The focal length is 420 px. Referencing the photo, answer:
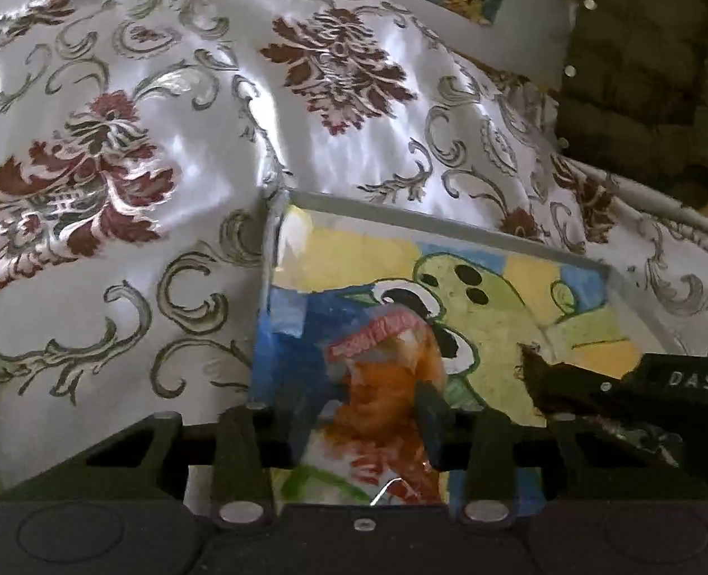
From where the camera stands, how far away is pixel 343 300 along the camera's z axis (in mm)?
275

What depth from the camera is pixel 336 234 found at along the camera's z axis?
12.49 inches

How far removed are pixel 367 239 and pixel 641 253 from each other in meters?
0.341

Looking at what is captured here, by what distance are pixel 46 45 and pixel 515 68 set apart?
0.929 meters

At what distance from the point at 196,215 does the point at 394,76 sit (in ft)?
0.891

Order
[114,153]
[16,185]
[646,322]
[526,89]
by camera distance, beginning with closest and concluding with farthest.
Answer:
[16,185], [114,153], [646,322], [526,89]

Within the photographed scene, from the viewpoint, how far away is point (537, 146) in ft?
1.539

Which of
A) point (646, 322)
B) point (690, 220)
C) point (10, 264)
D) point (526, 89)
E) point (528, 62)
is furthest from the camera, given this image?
point (528, 62)

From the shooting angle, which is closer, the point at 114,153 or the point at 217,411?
the point at 217,411

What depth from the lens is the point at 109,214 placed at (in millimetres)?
234

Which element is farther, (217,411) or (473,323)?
(473,323)

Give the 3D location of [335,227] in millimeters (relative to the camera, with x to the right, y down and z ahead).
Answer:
(-14, -46, 320)

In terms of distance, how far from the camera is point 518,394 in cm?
25.4

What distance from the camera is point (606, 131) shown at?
1.838ft

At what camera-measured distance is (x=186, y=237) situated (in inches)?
10.30

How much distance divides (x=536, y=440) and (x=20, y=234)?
0.868 ft

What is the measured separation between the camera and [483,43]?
0.803 m

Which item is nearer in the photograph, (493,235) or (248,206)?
(248,206)

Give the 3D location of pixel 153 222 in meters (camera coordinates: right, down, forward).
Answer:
(-0.132, -0.043, 0.252)

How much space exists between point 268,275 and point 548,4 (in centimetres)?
96.6

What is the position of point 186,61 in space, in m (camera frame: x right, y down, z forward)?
(-0.146, -0.195, 0.305)

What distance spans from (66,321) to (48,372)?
33mm

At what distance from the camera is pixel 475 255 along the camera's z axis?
358mm
